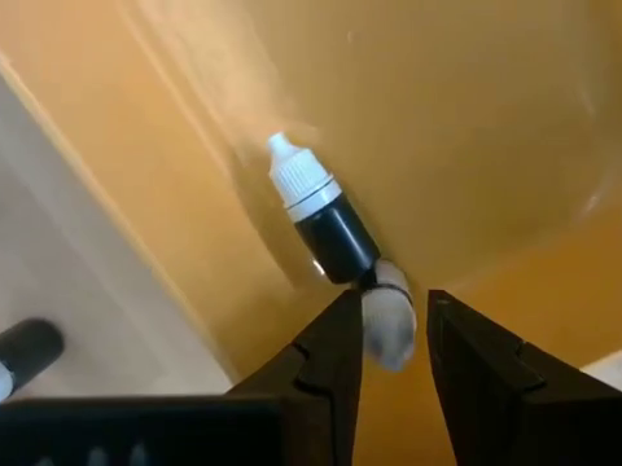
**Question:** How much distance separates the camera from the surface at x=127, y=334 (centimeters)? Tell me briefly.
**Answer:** The z-distance from the camera to the surface at x=127, y=334 is 16.1 centimetres.

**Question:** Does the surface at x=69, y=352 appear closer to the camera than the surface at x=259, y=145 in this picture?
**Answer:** No

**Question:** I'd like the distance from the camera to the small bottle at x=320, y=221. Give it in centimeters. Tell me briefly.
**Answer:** The small bottle at x=320, y=221 has a depth from the camera of 12.4 centimetres.

